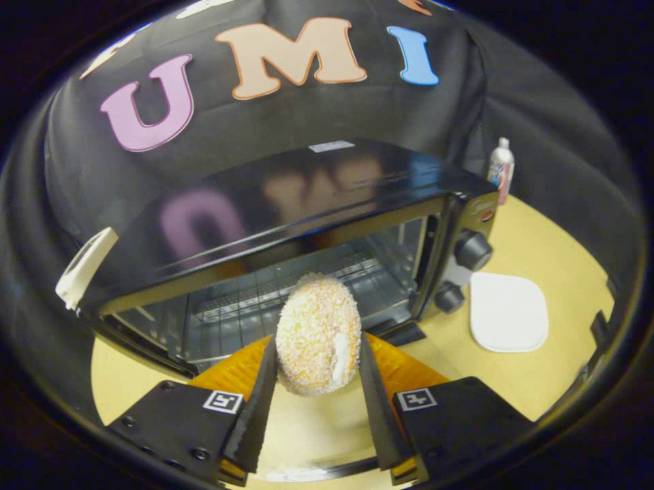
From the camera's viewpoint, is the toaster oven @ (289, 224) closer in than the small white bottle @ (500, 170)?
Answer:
Yes.
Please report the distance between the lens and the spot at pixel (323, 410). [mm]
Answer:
174 mm.
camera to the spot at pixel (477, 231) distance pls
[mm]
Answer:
144 mm.
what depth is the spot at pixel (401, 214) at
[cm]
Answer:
11.7 cm.
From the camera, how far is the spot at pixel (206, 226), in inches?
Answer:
5.0 in.
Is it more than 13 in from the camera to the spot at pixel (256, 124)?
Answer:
Yes.
